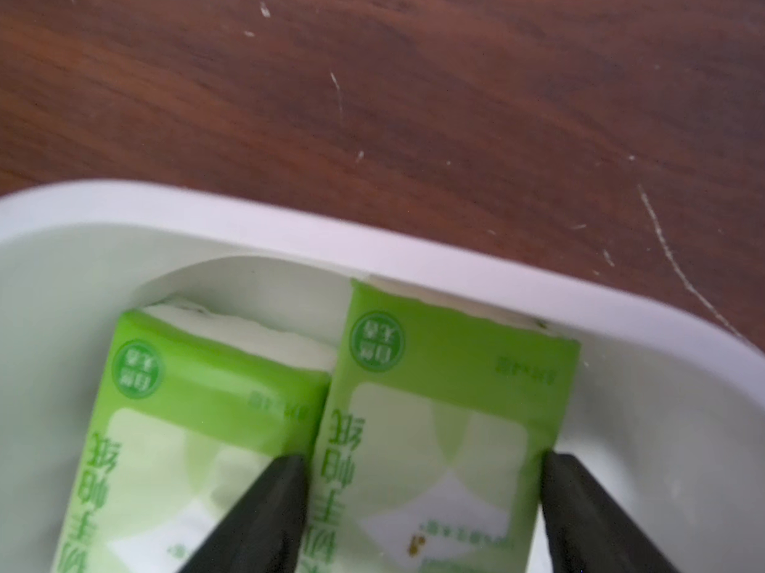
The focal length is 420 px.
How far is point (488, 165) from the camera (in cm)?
12.4
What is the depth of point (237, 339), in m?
0.097
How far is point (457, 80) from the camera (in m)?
0.124
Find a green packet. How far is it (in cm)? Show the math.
Position in the image: (451, 387)
Opposite edges: (317, 443), (538, 495)
Apparent size = sqrt((538 - 317)^2 + (495 - 443)^2) = 227 px
Actual size ≈ 4.9 cm
Depth = focal length * actual size / apparent size = 420 * 4.9 / 227 = 9.1 cm
